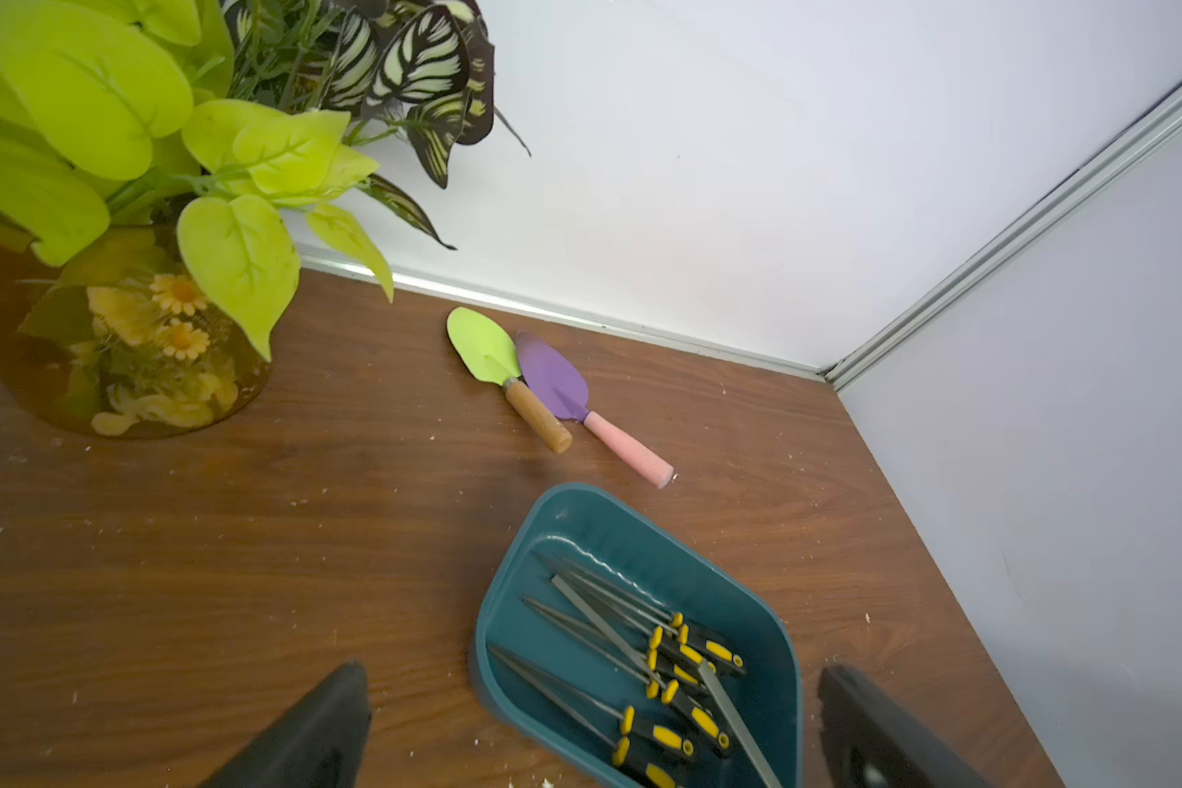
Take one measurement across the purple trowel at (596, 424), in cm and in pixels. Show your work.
Actual size ≈ 20.7 cm
Edges: (515, 341), (659, 487)
Size in pixels = √((659 − 515)² + (487 − 341)²) = 205 px
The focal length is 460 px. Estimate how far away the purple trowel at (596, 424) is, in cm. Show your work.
Distance = focal length × actual size ÷ size in pixels = 460 × 20.7 ÷ 205 = 46.4 cm
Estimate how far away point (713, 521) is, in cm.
50.6
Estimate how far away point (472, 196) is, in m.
0.455
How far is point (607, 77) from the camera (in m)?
0.394
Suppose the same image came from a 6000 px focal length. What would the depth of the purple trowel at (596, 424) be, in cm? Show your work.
Distance = focal length × actual size ÷ size in pixels = 6000 × 20.7 ÷ 205 = 605.9 cm
